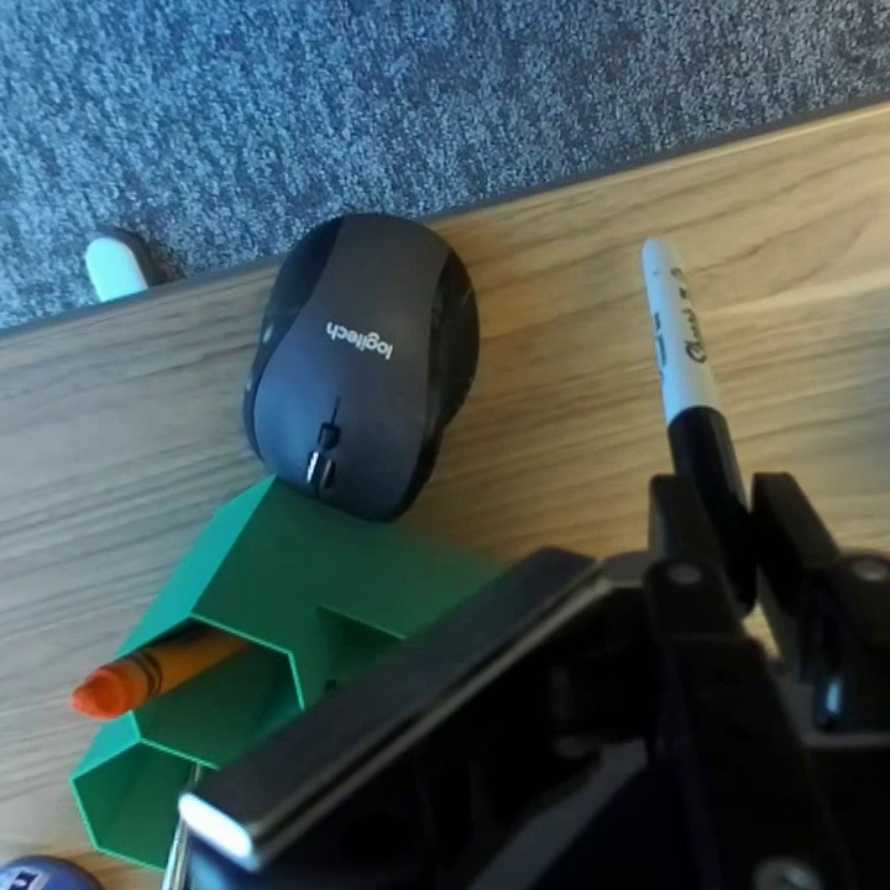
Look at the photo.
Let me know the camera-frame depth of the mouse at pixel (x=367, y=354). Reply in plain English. The camera is separated from the mouse at pixel (x=367, y=354) by 27.2 centimeters.
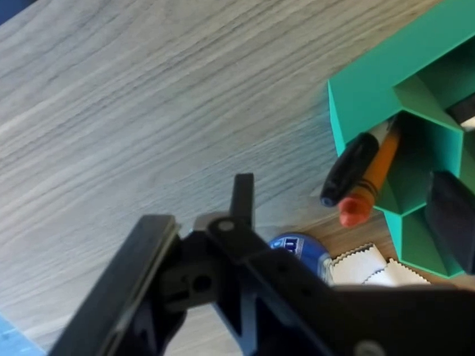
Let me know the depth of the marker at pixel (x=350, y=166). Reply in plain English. The camera is separated from the marker at pixel (x=350, y=166) by 17.5 centimeters.
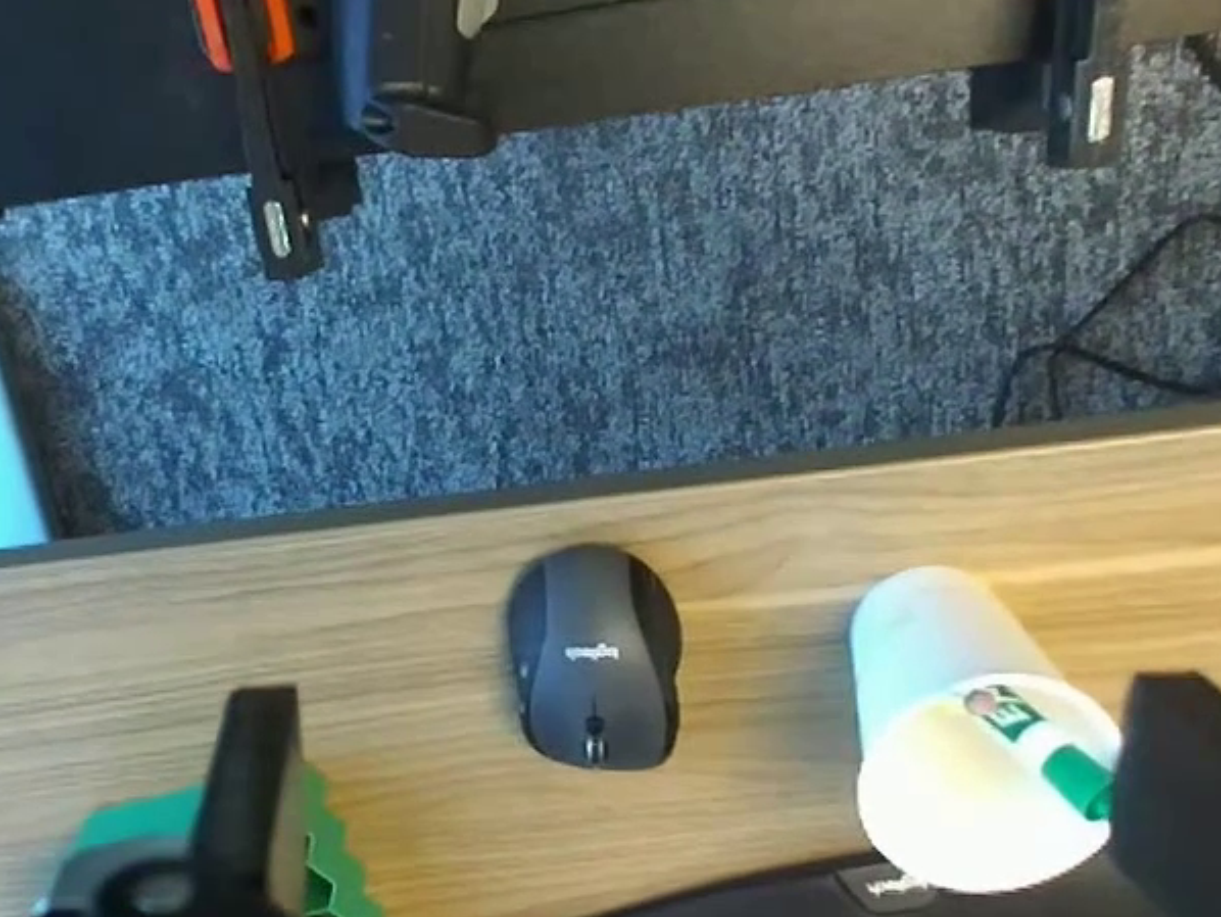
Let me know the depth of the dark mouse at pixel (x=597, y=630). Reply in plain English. The camera is separated from the dark mouse at pixel (x=597, y=630) by 57.6 centimeters.
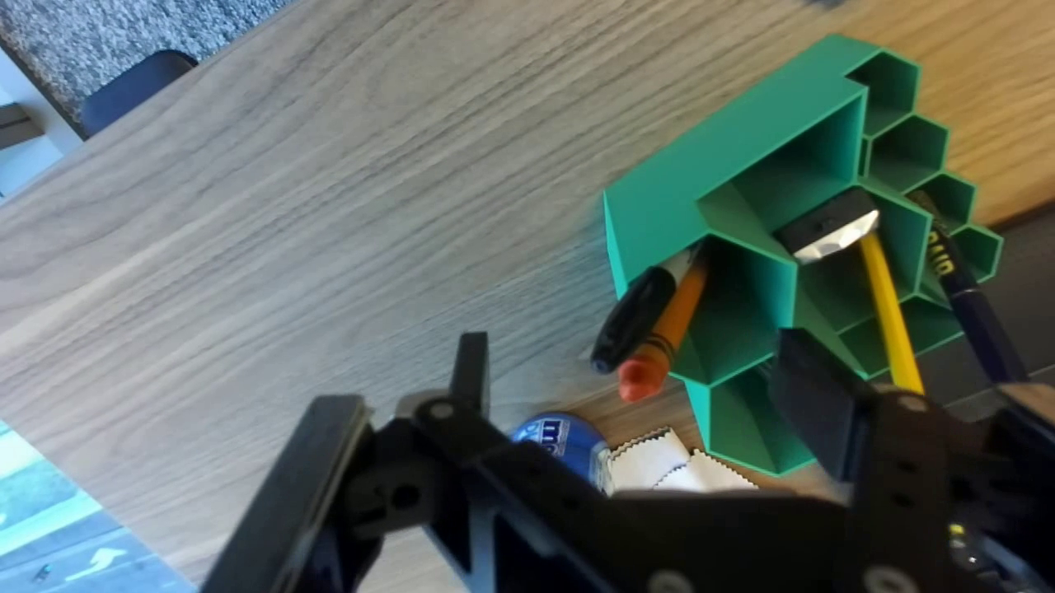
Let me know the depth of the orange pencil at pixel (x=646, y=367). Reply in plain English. The camera is separated from the orange pencil at pixel (x=646, y=367) by 18.5 centimeters.
